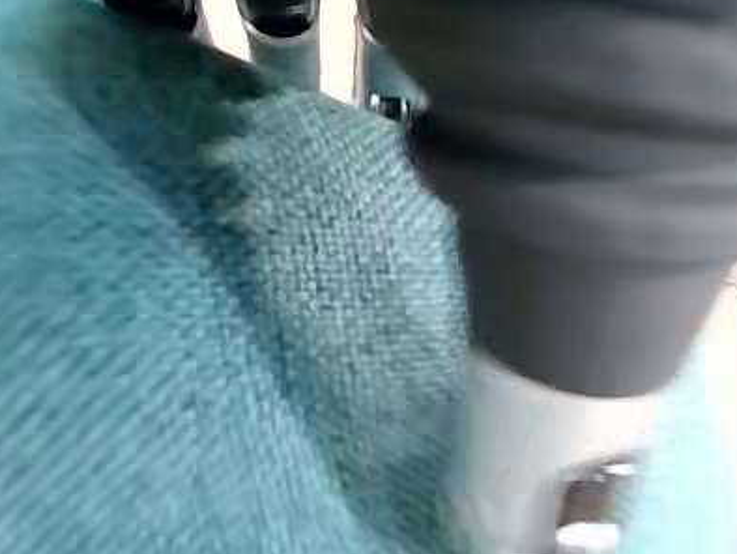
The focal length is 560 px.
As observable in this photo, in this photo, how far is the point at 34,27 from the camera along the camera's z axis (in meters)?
0.12

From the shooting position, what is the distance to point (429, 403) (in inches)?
4.24

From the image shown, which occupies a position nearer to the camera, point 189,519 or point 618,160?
point 618,160

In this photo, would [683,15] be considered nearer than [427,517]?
Yes

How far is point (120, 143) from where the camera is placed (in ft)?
0.36

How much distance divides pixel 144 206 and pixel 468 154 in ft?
0.22

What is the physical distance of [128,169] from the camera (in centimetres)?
10.9

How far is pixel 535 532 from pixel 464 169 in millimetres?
70

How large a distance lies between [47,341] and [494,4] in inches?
3.70

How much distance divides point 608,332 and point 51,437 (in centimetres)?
9.5

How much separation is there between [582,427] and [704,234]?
0.03m

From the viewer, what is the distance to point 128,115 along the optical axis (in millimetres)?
111

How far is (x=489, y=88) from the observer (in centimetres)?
6.2

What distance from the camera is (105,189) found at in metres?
0.11

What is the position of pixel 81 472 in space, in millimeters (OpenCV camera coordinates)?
(-51, 35, 101)

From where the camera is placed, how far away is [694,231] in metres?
0.06

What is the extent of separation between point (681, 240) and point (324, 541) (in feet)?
0.26

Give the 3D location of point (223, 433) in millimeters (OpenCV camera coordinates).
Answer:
(-27, 29, 105)

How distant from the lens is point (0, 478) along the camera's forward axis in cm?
9.9

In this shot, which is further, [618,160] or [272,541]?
[272,541]

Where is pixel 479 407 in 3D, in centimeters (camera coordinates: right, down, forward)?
(1.7, 2.0, 8.6)
